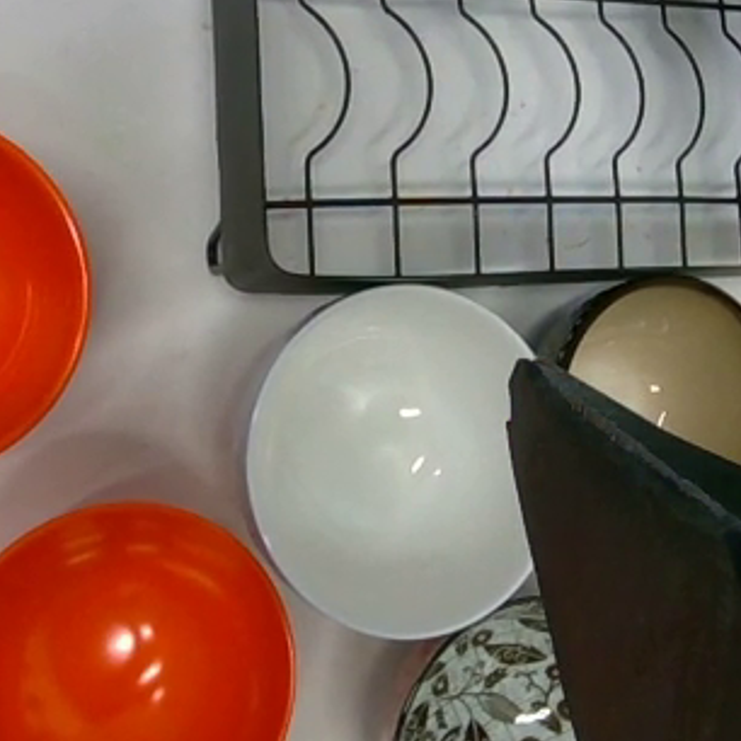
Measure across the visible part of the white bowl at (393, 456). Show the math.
Actual size ≈ 11.6 cm
Edge pixels: (389, 289), (389, 640)
Apparent size = 640 - 289 = 351 px
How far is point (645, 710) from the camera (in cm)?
9.5
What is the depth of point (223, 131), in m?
0.34
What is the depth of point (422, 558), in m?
0.35
